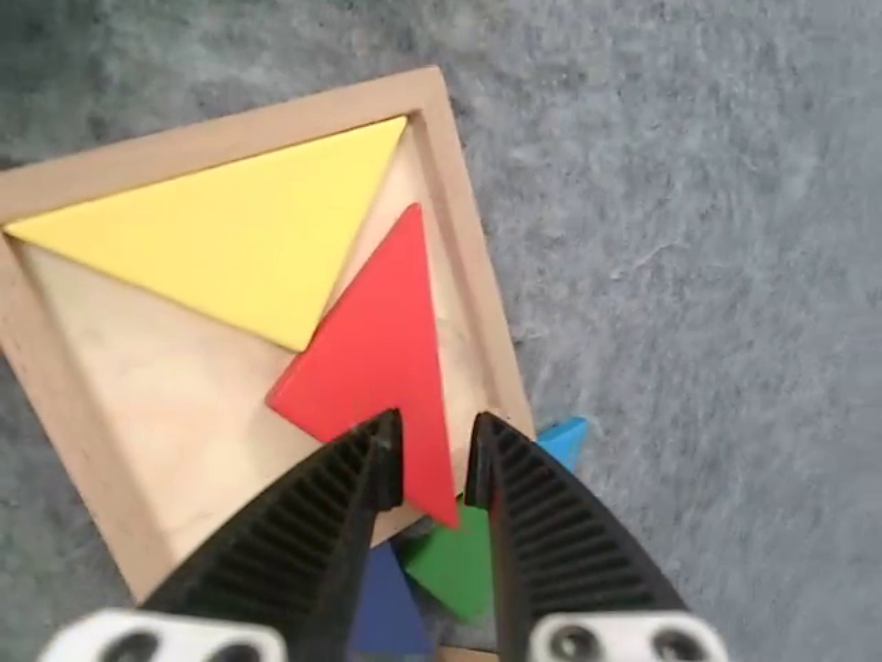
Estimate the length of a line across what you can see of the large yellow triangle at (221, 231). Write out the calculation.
Actual size ≈ 4.0 cm
Edge pixels: (205, 170), (249, 331)
Apparent size = √((249 - 205)² + (331 - 170)²) = 167 px
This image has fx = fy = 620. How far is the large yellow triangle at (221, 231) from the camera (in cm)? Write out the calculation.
Distance from the camera = focal length × actual size / apparent size = 620 × 4.0 / 167 = 14.9 cm
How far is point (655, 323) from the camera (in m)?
0.265
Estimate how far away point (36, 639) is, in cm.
15.1
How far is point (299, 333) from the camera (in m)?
0.166
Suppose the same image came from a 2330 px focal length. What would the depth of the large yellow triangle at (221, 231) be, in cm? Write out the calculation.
Distance from the camera = focal length × actual size / apparent size = 2330 × 4.0 / 167 = 55.8 cm
